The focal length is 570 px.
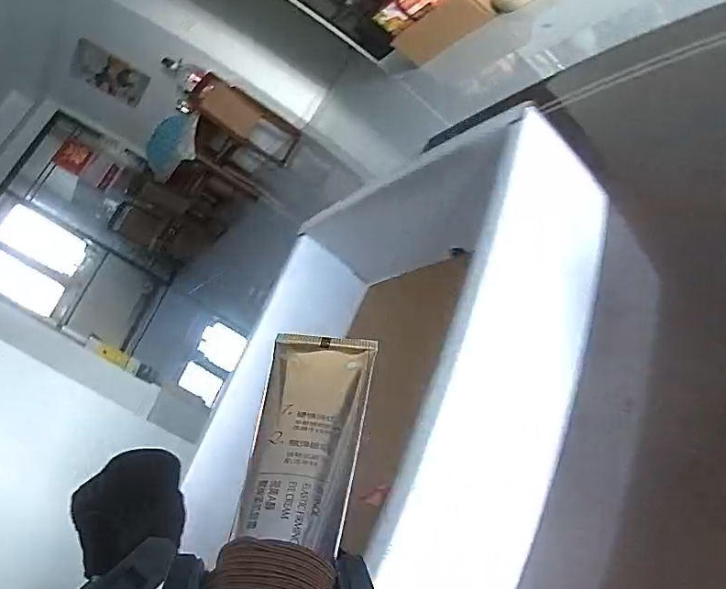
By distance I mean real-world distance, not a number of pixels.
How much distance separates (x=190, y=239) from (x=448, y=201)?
4.654m

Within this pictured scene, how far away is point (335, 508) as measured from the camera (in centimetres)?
12.4

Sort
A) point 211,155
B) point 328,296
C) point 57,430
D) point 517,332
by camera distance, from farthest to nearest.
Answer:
point 211,155 > point 57,430 > point 328,296 > point 517,332

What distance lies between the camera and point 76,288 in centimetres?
487.8

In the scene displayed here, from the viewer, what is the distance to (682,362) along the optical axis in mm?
250

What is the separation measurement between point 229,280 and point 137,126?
250.6 cm

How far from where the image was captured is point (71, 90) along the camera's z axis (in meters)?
4.772

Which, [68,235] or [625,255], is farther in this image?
[68,235]

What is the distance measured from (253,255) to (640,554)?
3300mm

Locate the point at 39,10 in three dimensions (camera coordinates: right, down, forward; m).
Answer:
(-2.381, -2.483, 3.623)

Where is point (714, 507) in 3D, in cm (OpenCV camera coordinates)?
(15.2, 7.6, 19.2)

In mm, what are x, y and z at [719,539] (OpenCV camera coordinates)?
(151, 86, 182)

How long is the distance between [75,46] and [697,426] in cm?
535.0

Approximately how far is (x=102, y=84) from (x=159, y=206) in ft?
4.693

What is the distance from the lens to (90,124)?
16.902 ft

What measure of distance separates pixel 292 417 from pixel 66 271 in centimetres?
549.0

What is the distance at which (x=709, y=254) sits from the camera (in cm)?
27.2

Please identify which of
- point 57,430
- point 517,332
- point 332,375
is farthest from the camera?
point 57,430

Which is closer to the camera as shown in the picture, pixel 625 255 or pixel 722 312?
pixel 722 312

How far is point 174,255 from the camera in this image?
16.263 ft

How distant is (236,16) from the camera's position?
4.148 m

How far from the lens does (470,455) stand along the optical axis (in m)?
0.253
